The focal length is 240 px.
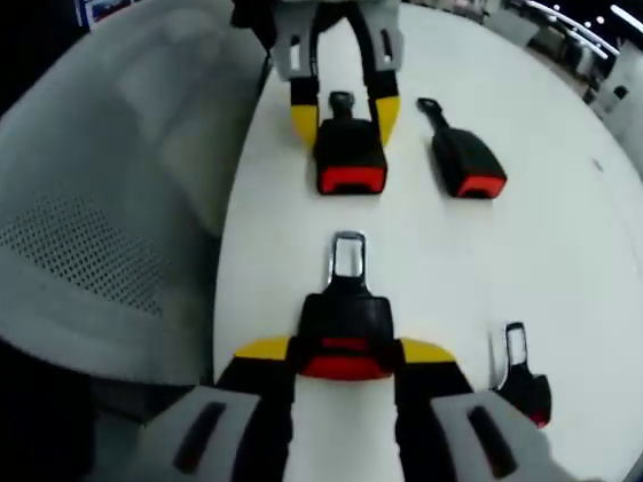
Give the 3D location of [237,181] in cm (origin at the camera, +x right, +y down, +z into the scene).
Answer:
(-7.1, -5.0, 19.2)

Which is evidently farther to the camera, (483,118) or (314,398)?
(483,118)

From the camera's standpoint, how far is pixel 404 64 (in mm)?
304

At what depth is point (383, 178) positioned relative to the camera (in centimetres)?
16.0

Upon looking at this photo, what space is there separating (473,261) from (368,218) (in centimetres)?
8.5

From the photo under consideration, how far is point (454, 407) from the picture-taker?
50 millimetres

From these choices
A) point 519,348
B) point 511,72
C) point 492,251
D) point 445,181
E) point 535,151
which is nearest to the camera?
point 519,348

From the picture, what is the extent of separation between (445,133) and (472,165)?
0.151 feet

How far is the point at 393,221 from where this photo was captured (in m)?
0.17

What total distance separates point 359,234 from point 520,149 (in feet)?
0.83

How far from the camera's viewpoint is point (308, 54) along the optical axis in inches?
5.35

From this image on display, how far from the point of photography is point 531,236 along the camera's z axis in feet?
0.51

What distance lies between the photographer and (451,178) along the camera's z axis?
0.17 m

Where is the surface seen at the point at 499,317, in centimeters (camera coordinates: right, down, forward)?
(12.3, 5.5, 13.0)

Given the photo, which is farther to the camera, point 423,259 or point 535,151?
point 535,151

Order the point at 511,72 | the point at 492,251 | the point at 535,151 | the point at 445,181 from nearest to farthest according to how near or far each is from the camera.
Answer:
the point at 492,251 < the point at 445,181 < the point at 535,151 < the point at 511,72

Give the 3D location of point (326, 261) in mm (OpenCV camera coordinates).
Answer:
(3, 13, 157)

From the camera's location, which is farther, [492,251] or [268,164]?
[268,164]

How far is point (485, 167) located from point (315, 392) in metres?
0.20

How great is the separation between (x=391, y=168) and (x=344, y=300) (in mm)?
122

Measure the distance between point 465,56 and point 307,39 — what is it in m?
0.51

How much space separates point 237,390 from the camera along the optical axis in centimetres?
6.4

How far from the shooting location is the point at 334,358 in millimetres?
106
